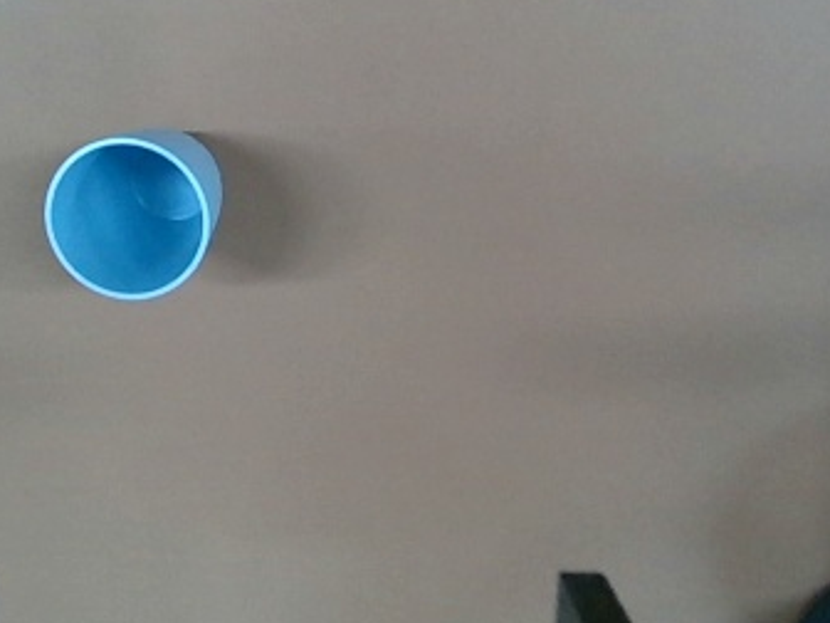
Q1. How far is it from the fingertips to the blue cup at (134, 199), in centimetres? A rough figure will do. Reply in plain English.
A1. Around 41 centimetres to the blue cup at (134, 199).

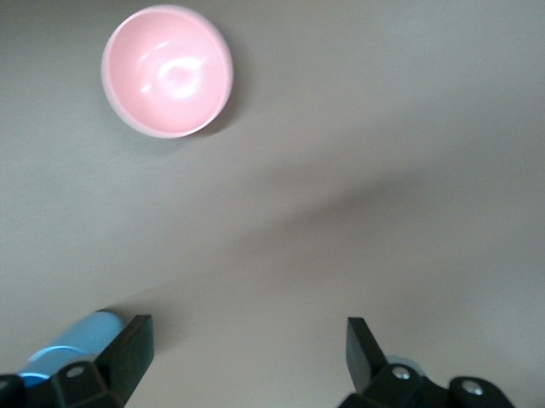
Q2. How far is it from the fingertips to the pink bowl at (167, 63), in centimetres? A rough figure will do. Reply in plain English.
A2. Around 35 centimetres to the pink bowl at (167, 63).

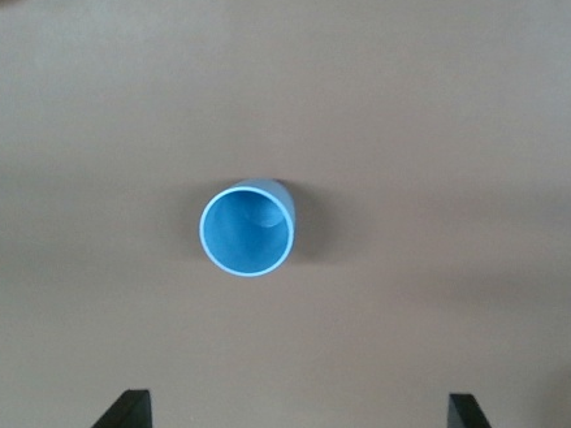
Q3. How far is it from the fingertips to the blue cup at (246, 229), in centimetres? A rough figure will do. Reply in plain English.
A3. Around 36 centimetres to the blue cup at (246, 229).

